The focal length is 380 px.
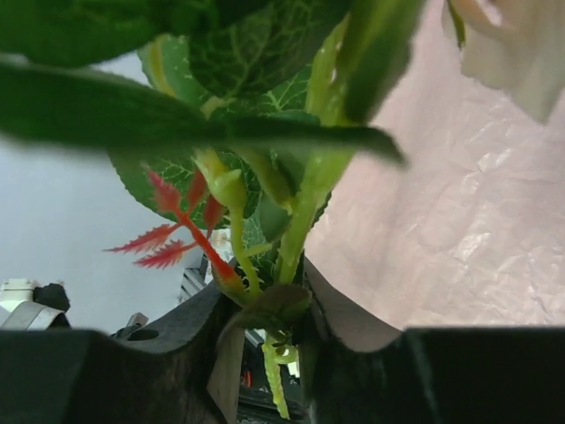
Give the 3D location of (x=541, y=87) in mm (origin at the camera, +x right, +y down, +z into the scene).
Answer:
(215, -103, 321)

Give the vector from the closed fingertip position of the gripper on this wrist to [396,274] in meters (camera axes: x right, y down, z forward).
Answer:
(0.128, 0.047, 0.265)

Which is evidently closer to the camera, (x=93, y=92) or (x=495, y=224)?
(x=93, y=92)

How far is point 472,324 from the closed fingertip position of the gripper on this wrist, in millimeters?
273

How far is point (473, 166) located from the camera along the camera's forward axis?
359 mm

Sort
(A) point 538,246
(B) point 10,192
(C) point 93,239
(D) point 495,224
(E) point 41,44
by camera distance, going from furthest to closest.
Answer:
(C) point 93,239 → (B) point 10,192 → (D) point 495,224 → (A) point 538,246 → (E) point 41,44

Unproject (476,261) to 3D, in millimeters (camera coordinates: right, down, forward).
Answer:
(174, 44, 347)

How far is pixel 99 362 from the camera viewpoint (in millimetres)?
35

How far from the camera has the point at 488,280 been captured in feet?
1.102

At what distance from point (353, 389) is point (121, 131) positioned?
0.184 feet

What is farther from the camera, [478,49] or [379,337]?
[478,49]

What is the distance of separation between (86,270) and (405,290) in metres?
0.643

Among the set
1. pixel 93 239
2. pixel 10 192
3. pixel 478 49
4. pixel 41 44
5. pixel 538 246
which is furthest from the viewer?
pixel 93 239

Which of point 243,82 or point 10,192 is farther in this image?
point 10,192

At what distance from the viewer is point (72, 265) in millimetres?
747

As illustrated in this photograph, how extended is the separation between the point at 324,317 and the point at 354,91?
5.0cm

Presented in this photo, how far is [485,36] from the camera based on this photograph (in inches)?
14.25

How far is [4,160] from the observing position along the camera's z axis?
641 mm

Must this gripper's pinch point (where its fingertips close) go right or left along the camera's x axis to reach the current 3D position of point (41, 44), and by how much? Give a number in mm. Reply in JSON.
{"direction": "left", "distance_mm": 33}

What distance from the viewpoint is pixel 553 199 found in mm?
303

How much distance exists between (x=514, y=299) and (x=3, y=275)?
797 mm

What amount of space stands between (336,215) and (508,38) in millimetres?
257

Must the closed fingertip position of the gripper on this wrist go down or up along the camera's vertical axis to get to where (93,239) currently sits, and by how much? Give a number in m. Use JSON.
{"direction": "down", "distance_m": 0.036}

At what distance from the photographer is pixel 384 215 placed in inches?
17.16

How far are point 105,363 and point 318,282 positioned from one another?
8.1cm

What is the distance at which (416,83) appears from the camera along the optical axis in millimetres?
422

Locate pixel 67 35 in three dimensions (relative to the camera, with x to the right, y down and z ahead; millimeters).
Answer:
(-34, -28, 60)
